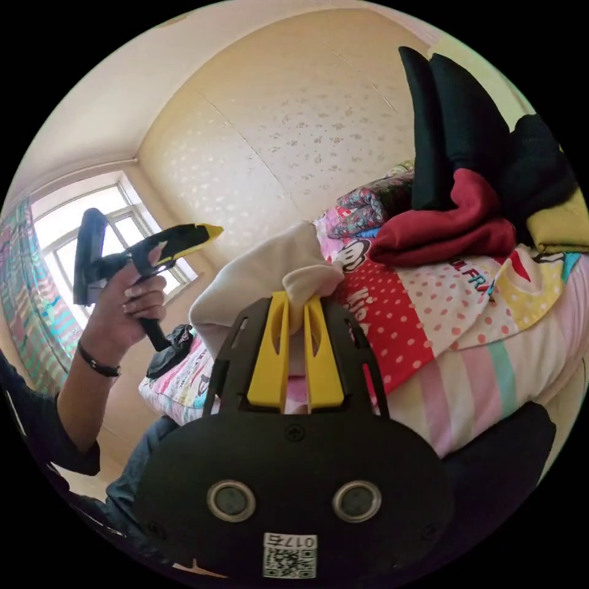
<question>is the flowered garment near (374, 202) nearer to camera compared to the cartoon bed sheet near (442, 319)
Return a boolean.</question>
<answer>false</answer>
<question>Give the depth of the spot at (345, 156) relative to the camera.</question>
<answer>approximately 109.1 cm</answer>
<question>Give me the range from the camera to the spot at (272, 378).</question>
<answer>approximately 6.7 cm</answer>
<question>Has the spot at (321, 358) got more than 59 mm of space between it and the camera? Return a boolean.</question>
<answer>true</answer>
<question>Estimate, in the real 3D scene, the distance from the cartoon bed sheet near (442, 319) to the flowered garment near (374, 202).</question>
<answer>approximately 29.6 cm</answer>
